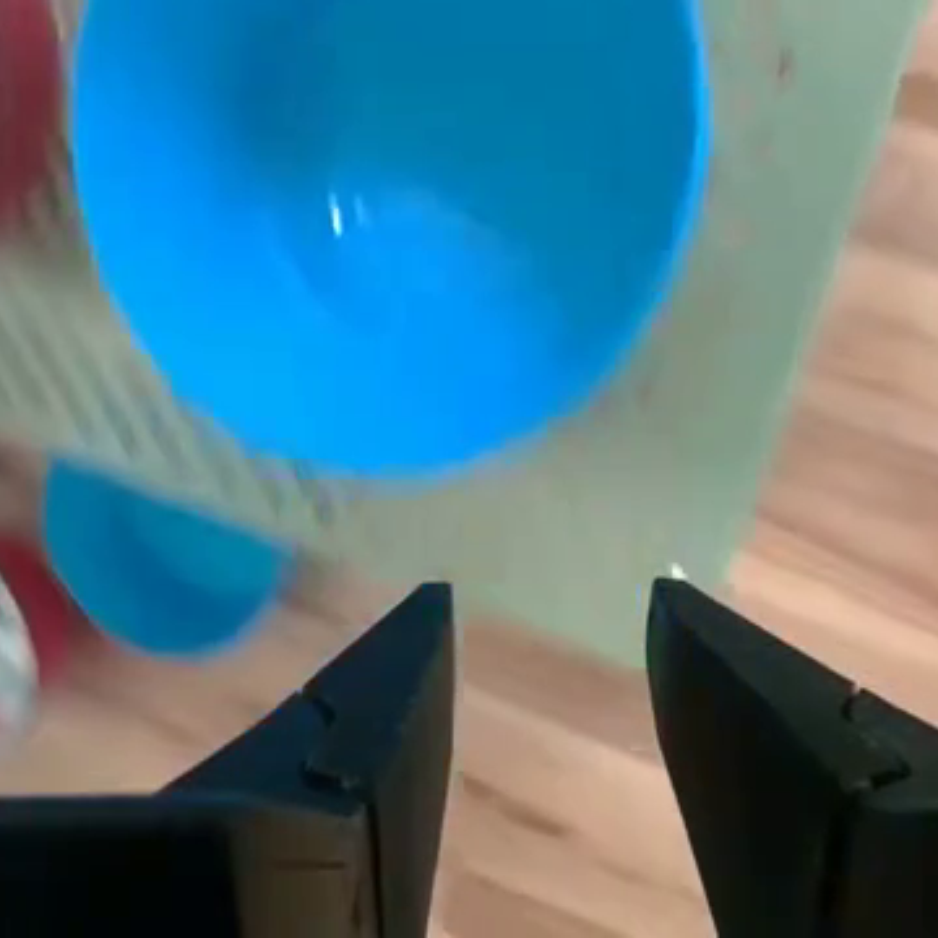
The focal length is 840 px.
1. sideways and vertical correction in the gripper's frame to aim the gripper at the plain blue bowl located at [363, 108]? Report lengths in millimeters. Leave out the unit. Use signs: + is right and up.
[-34, 65]
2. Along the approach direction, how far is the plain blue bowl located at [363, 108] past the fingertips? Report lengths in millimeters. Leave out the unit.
94
